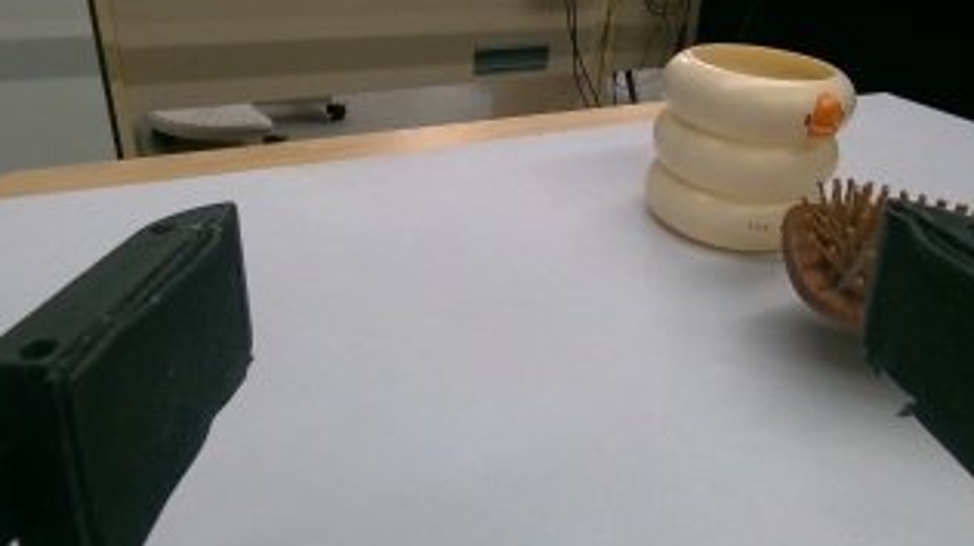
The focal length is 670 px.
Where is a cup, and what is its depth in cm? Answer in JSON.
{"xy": [744, 146], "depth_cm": 35.0}
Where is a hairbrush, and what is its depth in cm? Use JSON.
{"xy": [833, 260], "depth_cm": 28.2}
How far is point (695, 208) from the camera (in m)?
0.372
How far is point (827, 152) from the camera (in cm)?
35.7
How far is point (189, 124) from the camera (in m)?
1.892
